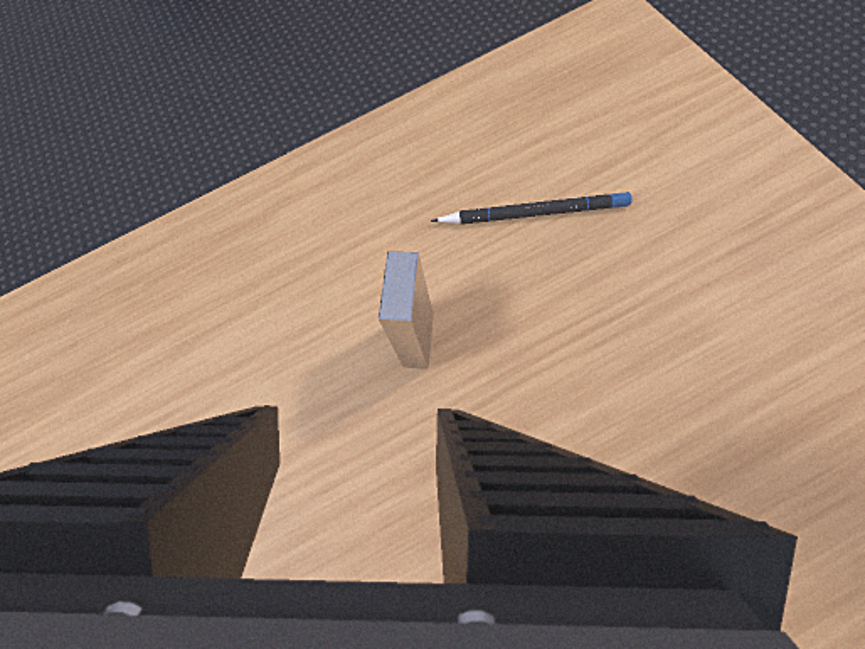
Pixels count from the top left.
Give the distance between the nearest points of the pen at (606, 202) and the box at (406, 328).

Approx. 70 mm.

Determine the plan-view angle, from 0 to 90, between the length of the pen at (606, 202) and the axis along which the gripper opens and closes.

Approx. 3°.

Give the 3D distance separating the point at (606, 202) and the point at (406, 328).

Approx. 185 mm.

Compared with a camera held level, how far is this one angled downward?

Approx. 69°.

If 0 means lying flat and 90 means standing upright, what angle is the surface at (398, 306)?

Approx. 0°.

